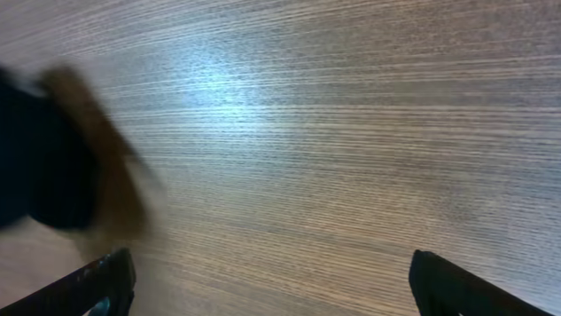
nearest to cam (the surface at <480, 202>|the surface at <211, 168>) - The surface at <480, 202>.
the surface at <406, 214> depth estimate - 7.3 inches.
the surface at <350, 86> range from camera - 7.2 inches.
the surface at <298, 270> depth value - 8.9 inches.
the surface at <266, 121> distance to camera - 8.4 inches.
